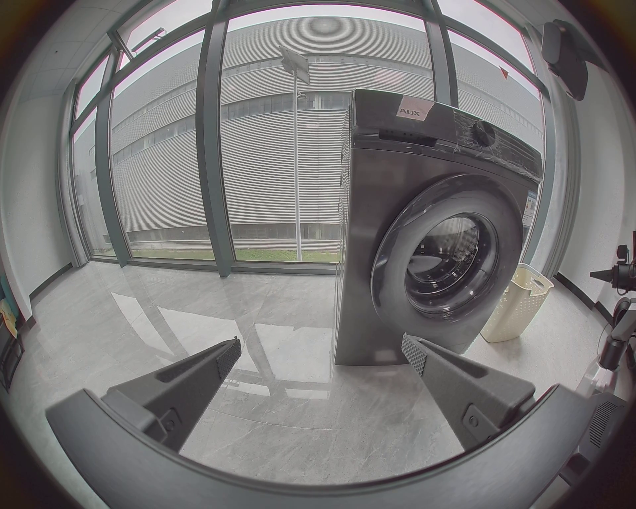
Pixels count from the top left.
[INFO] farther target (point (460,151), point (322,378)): Point (322,378)
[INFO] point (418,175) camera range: 29.6 centimeters
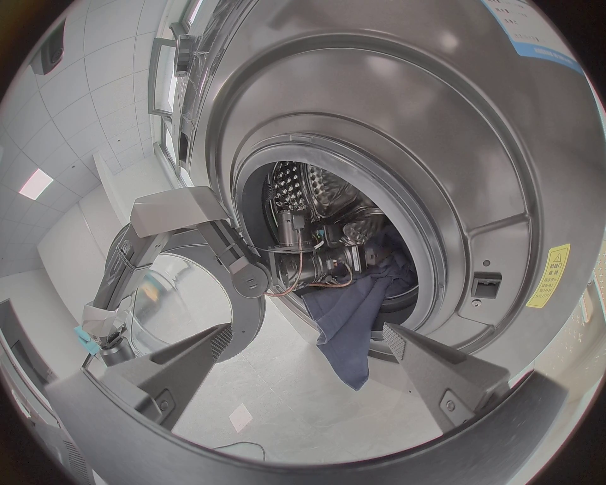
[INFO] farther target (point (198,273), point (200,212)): Point (198,273)
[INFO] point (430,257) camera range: 10.1 centimeters
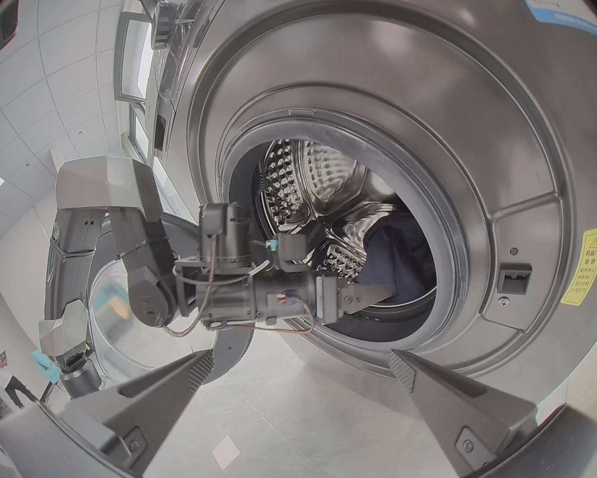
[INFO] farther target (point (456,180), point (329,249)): Point (329,249)
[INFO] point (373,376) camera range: 28.2 centimeters
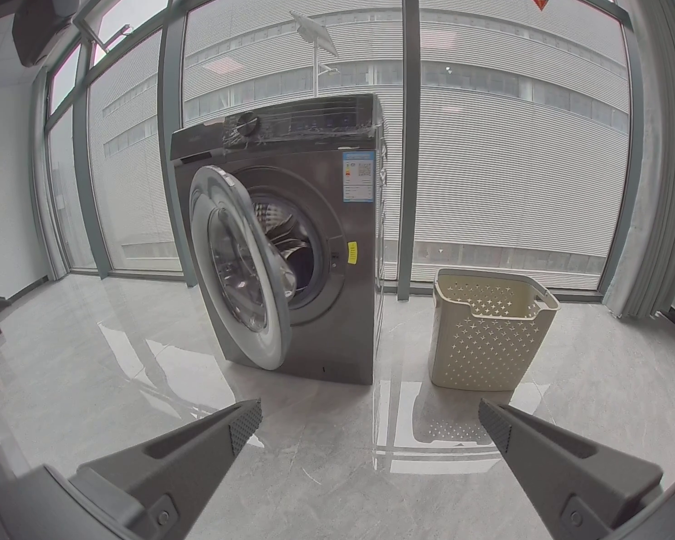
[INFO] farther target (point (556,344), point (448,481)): Point (556,344)
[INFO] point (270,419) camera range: 64.7 centimeters
